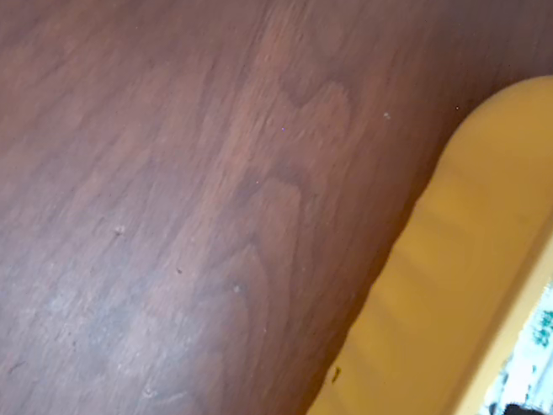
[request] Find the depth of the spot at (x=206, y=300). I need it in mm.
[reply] roughly 185 millimetres
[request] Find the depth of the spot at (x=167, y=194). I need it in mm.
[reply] roughly 168 millimetres
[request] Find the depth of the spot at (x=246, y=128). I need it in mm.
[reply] roughly 168 millimetres
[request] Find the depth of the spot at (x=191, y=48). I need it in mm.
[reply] roughly 154 millimetres
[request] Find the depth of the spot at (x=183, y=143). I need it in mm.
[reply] roughly 164 millimetres
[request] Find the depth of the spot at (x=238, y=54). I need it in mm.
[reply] roughly 159 millimetres
